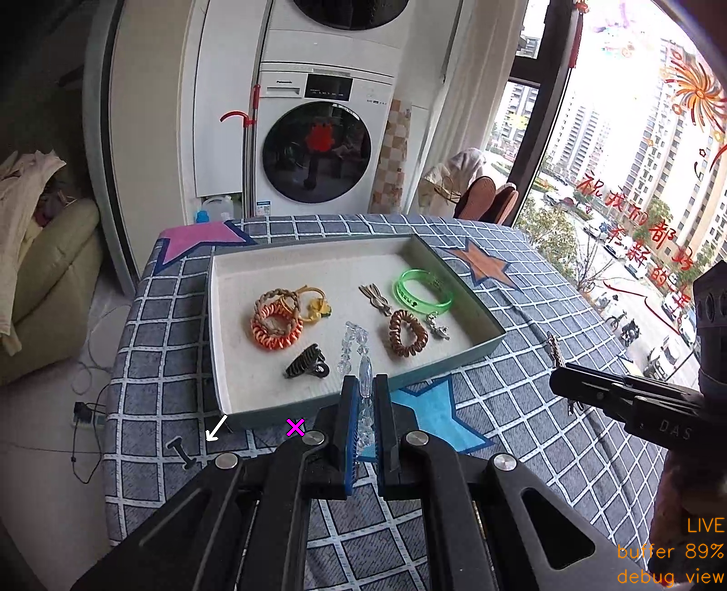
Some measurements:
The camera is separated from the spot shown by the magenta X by 20.8 cm.
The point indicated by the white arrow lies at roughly 18.3 cm from the camera.
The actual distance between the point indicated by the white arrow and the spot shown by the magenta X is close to 7.4 cm.
